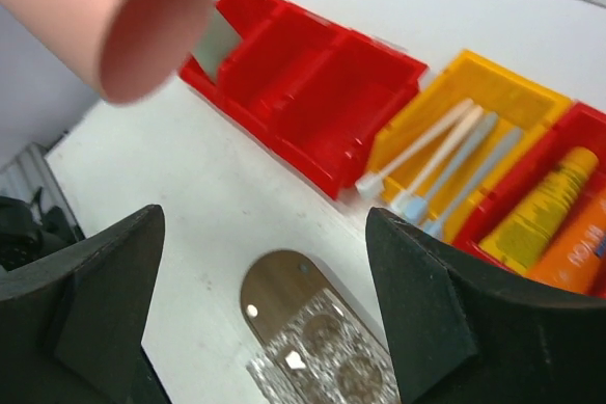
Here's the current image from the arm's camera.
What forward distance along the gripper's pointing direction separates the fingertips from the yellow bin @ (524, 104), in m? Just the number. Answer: 0.239
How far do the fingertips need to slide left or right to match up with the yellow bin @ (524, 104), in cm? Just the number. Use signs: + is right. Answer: 26.6
